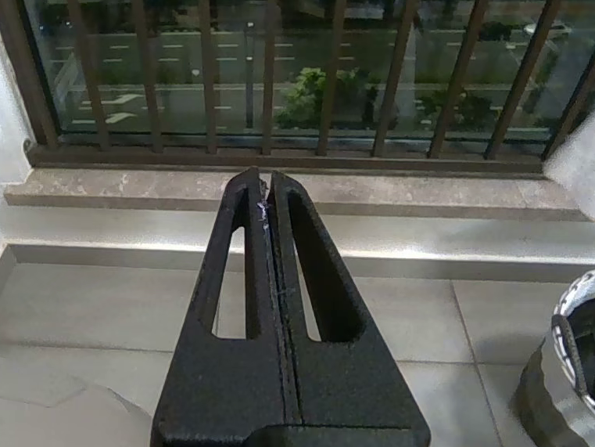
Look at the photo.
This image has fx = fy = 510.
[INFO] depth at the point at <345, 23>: 39 in
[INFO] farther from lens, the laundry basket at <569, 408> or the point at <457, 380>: The point at <457, 380>
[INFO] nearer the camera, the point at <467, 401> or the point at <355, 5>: The point at <355, 5>
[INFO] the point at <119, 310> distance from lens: 48 in
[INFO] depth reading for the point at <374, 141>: 46 in
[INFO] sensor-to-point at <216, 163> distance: 46 in
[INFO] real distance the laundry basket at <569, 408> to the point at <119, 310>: 37 in
